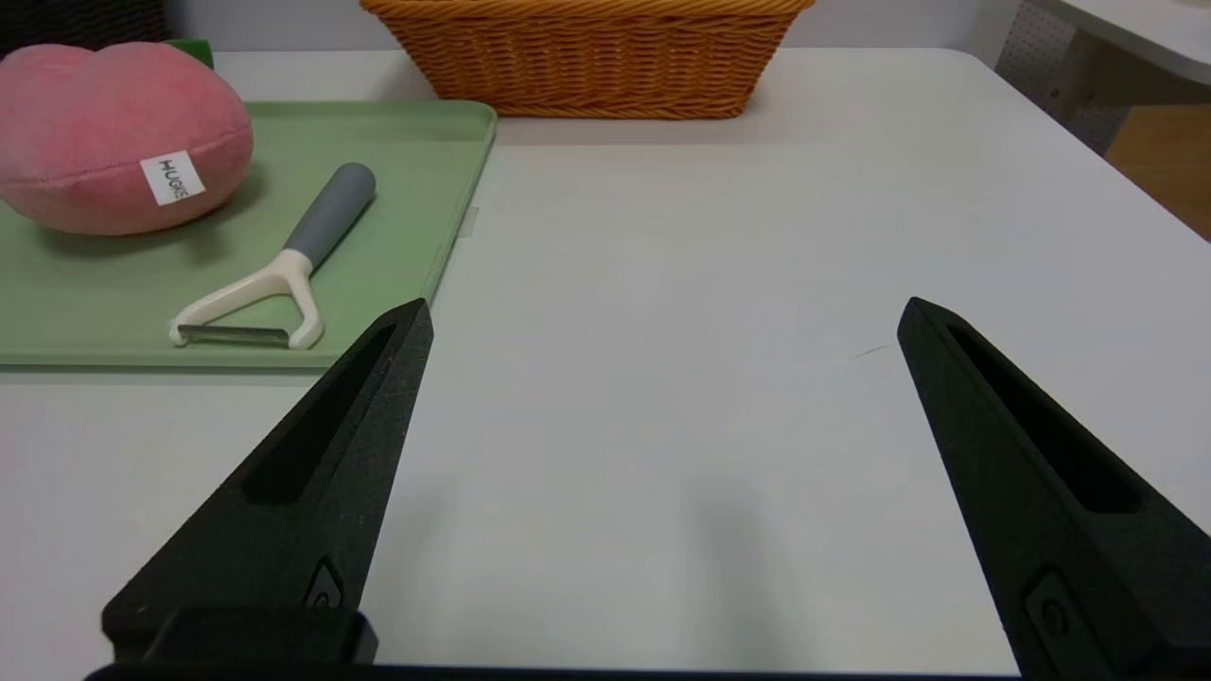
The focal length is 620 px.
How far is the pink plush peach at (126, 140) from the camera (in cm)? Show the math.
True span ~ 9.6 cm
Edge pixels: (126, 43), (126, 234)
Span in the image = 234 - 43 = 191 px
Distance from the camera = focal length * true span / span in the image = 620 * 9.6 / 191 = 31.2 cm
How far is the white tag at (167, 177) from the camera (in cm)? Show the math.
True span ~ 2.1 cm
Edge pixels: (150, 184), (194, 168)
Span in the image = sqrt((194 - 150)**2 + (184 - 168)**2) = 47 px
Distance from the camera = focal length * true span / span in the image = 620 * 2.1 / 47 = 27.7 cm
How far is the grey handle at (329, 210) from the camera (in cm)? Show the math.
True span ~ 2.4 cm
Edge pixels: (314, 199), (350, 226)
Span in the image = sqrt((350 - 314)**2 + (226 - 199)**2) = 45 px
Distance from the camera = focal length * true span / span in the image = 620 * 2.4 / 45 = 33.1 cm
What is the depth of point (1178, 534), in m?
0.07
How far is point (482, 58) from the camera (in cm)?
41.4
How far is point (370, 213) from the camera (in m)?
0.35
